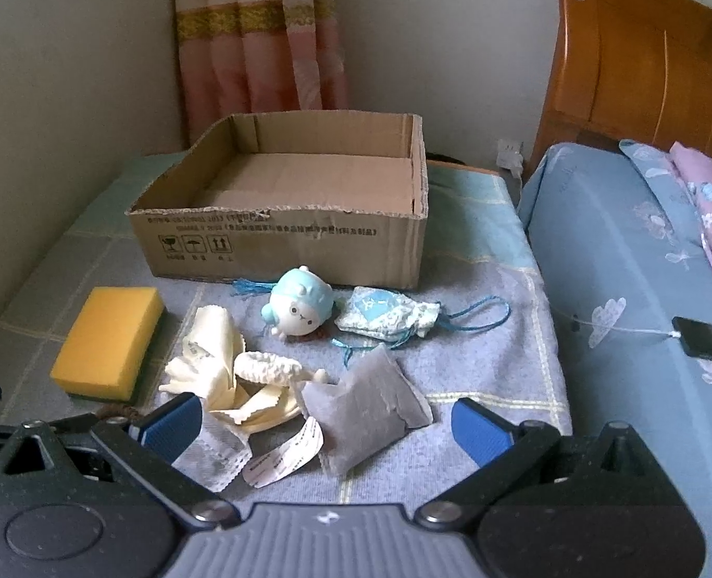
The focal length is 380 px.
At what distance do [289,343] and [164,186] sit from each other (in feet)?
0.67

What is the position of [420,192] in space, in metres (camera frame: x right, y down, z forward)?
(0.054, -0.081, 0.316)

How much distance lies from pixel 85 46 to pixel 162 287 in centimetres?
42.2

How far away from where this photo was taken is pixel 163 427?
0.315 feet

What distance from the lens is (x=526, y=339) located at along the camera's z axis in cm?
30.0

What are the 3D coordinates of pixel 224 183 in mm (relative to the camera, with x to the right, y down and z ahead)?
(-156, -128, 436)

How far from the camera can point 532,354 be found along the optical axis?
290 mm

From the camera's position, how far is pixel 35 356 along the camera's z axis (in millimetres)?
265

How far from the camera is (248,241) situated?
300 millimetres

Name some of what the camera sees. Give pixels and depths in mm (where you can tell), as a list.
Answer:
- pouch cords (476, 316)
- cardboard box (283, 243): 299 mm

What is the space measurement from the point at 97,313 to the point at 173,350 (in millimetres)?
74

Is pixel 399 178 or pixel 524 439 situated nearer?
pixel 524 439

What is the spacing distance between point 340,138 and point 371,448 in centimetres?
38.7

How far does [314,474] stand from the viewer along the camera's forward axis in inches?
8.62

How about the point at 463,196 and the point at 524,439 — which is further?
the point at 463,196

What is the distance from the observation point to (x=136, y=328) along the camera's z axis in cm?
25.9

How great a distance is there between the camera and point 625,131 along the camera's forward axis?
853 mm

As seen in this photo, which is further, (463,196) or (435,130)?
(435,130)
